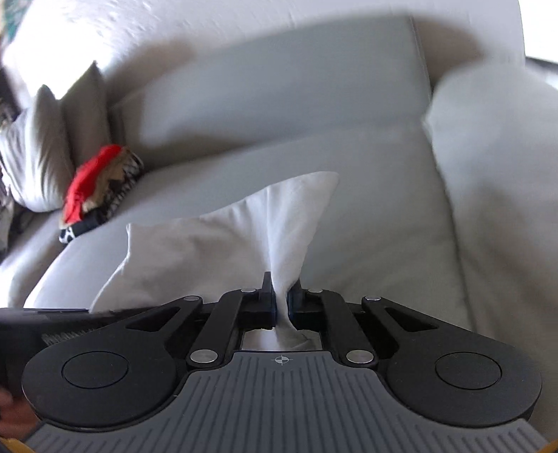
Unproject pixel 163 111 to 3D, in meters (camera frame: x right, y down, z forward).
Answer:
(-0.325, -0.318, 0.636)

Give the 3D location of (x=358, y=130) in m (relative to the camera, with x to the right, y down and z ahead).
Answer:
(0.148, -0.179, 0.457)

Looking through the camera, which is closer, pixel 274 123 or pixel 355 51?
pixel 355 51

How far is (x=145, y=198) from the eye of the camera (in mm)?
536

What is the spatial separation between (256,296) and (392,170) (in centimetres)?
31.2

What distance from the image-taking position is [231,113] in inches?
22.34

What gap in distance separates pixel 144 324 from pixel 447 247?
26.4cm

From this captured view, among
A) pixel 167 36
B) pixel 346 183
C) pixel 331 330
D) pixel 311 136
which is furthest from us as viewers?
pixel 167 36

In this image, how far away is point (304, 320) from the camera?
0.09 metres

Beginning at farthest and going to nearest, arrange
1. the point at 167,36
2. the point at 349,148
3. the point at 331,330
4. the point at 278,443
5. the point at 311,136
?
the point at 167,36
the point at 311,136
the point at 349,148
the point at 331,330
the point at 278,443

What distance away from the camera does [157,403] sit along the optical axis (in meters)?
0.04

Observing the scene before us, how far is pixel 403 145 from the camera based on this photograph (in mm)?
377

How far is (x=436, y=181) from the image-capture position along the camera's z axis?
12.01 inches

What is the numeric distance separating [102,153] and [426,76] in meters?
0.77

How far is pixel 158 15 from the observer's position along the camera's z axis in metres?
0.54

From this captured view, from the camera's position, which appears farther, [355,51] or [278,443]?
[355,51]

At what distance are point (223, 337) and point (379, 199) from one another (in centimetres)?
28.4

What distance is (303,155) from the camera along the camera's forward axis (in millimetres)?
443

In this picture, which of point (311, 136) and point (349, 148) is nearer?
point (349, 148)

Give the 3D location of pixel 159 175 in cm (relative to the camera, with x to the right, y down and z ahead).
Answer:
(-31.3, -13.3, 62.9)

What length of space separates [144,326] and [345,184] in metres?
0.32

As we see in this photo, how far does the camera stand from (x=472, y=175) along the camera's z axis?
0.26 meters

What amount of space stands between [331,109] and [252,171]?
209mm
